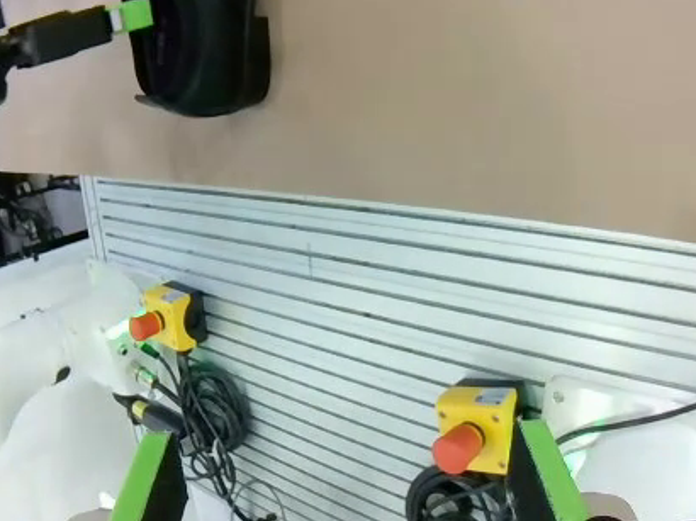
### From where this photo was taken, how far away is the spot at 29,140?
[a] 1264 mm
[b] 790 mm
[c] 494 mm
[b]

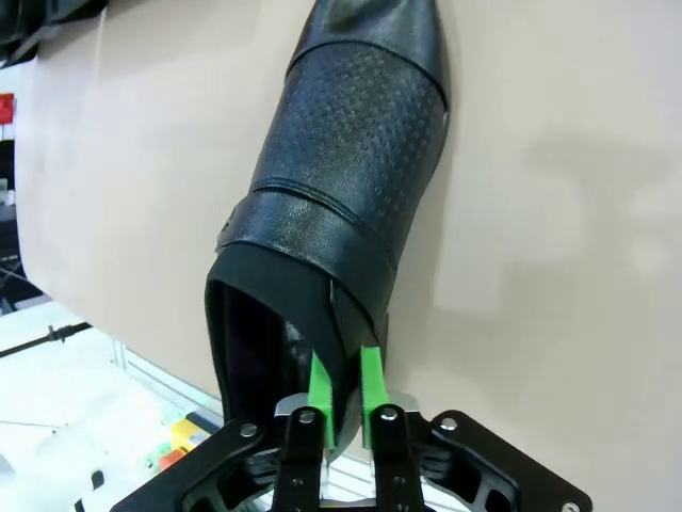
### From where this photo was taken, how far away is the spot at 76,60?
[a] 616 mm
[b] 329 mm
[b]

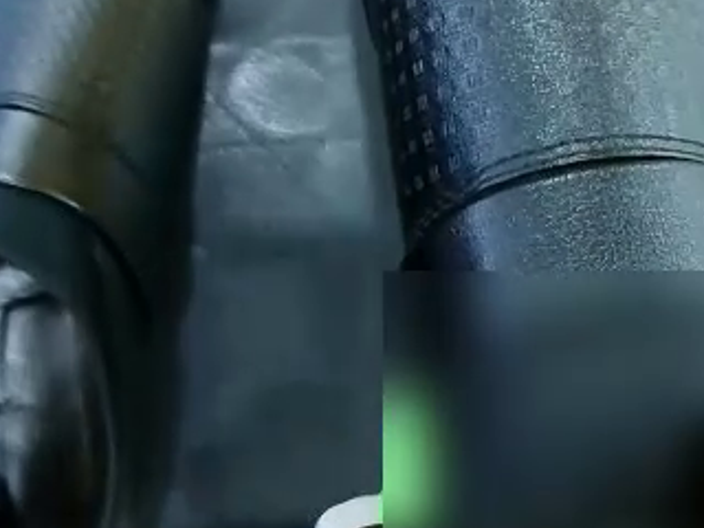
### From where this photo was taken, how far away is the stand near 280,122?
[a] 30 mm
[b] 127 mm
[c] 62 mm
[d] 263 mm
[d]

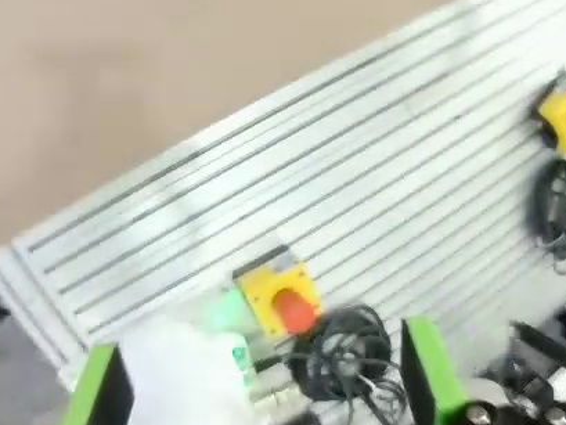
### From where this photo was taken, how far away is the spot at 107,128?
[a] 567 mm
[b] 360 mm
[b]

